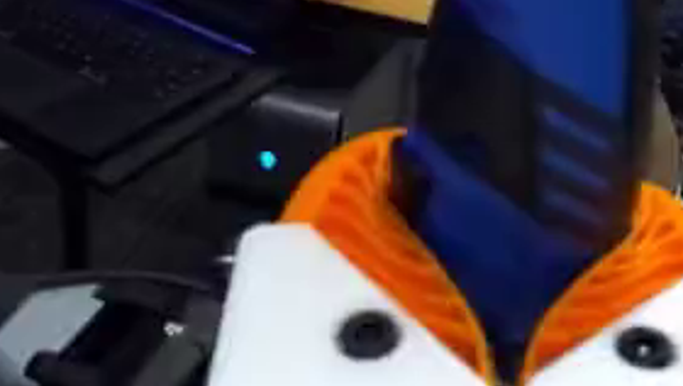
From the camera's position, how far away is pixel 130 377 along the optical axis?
397 millimetres

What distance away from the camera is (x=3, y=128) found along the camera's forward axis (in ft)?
2.91

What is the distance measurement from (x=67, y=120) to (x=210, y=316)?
492mm

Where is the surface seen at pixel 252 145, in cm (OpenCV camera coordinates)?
(-15.4, -8.7, 162.7)

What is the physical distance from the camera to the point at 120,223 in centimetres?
186.7

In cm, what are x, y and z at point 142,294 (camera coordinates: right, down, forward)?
(-8.9, 4.5, 43.7)

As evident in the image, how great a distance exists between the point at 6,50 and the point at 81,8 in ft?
0.36

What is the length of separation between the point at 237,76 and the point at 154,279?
0.52 metres

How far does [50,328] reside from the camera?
0.42m

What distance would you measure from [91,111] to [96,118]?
15 mm

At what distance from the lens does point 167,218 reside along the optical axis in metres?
1.88

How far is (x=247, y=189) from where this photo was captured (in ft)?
5.54

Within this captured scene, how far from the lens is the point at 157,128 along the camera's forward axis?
2.857 feet

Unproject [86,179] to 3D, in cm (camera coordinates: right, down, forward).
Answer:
(-22.1, -1.4, 83.2)

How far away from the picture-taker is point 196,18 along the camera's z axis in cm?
99.6

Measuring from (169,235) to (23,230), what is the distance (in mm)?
467

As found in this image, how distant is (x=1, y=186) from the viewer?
225.7 cm
